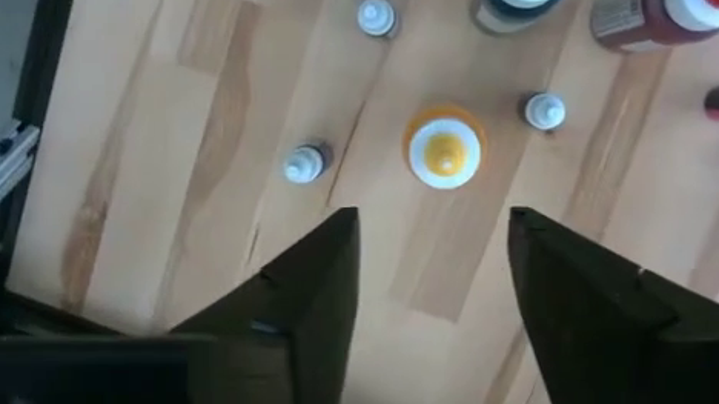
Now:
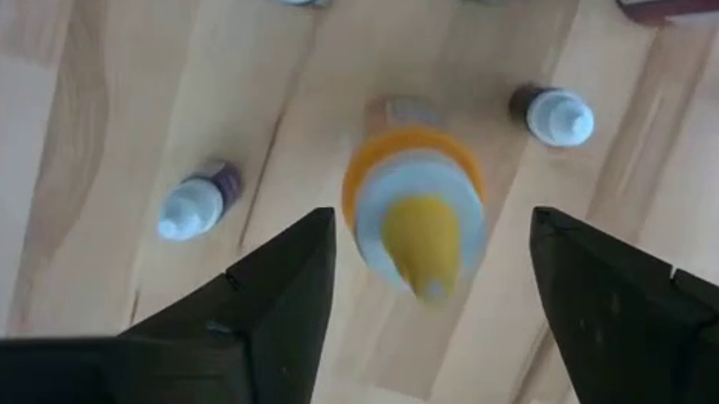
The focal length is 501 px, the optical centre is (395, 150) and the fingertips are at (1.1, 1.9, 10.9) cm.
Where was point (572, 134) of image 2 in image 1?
[548, 119]
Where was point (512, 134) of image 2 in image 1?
[520, 127]
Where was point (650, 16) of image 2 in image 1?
[612, 45]
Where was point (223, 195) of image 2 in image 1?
[323, 159]
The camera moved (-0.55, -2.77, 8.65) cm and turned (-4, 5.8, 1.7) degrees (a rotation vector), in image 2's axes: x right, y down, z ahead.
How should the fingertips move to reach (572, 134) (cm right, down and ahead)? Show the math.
In image 1: (548, 119)
Lens distortion: small
With the camera's turn undone = (548, 119) rotated by (4, -5.8, -1.7) degrees = (493, 81)
Disparity in x = 493 − 572 = -79 px
Pixels from centre = 493 − 395 = 98 px
Depth = (focal length × move right − pixels from centre × move ahead) ÷ disparity = (501 × (-0.55) − 98 × 8.65) ÷ (-79) = (-275.55 − 847.7) ÷ (-79) = -1123.25 ÷ (-79) = 14.2 cm
Right of the camera = (x − centre x) × depth ÷ focal length = (572 − 395) × 14.2 ÷ 501 = 5.0 cm
Down from the camera = (y − centre y) × depth ÷ focal length = (134 − 150) × 14.2 ÷ 501 = -0.5 cm
From the fingertips = (right, down, depth) − fingertips = (5.0, -0.5, 14.2) − (1.1, 1.9, 10.9) = (3.9, -2.4, 3.3) cm
Would closing now pinch that exact spot? no
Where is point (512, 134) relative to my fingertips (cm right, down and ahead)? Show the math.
In image 1: (520, 127)
Lens distortion: small
With the camera's turn undone = (520, 127) rotated by (4, -5.8, -1.7) degrees = (467, 90)
Disparity in x = 467 − 512 = -45 px
Pixels from centre = 467 − 395 = 72 px
Depth = (focal length × move right − pixels from centre × move ahead) ÷ disparity = (501 × (-0.55) − 72 × 8.65) ÷ (-45) = (-275.55 − 622.8) ÷ (-45) = -898.35 ÷ (-45) = 20.0 cm
Right of the camera = (x − centre x) × depth ÷ focal length = (512 − 395) × 20.0 ÷ 501 = 4.7 cm
Down from the camera = (y − centre y) × depth ÷ focal length = (134 − 150) × 20.0 ÷ 501 = -0.6 cm
From the fingertips = (right, down, depth) − fingertips = (4.7, -0.6, 20.0) − (1.1, 1.9, 10.9) = (3.6, -2.5, 9.1) cm
Would closing now pinch that exact spot? no
